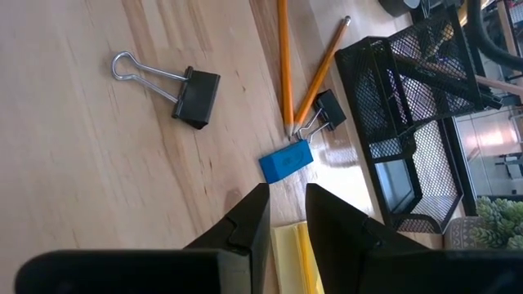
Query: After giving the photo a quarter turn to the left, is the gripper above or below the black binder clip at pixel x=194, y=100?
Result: above
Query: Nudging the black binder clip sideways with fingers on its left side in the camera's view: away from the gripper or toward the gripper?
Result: toward the gripper
